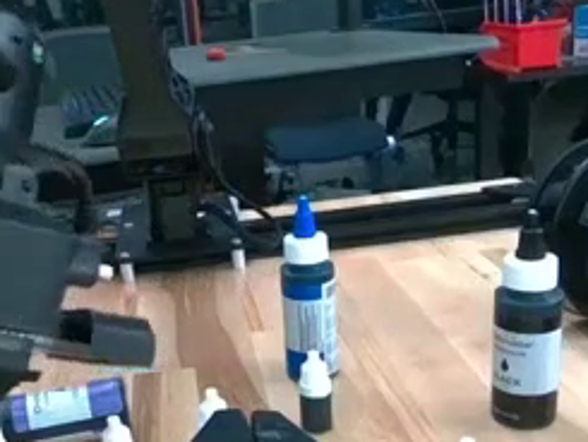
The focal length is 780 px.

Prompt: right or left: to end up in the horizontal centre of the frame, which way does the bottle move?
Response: left

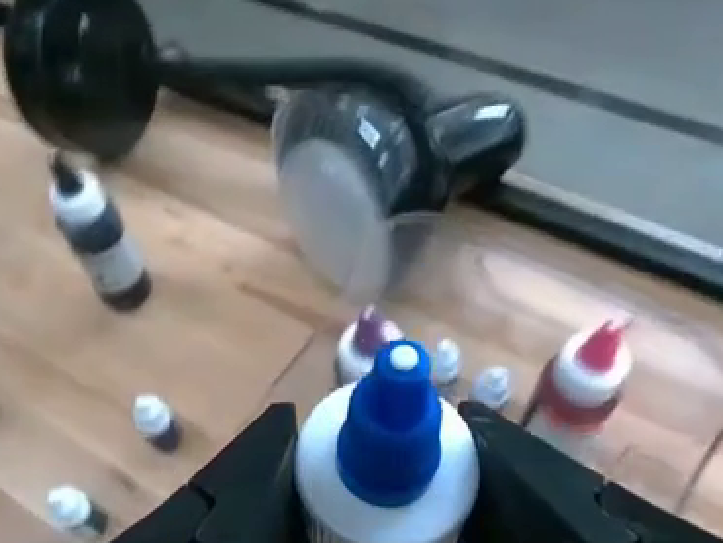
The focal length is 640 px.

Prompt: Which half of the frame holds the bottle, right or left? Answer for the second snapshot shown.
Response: left

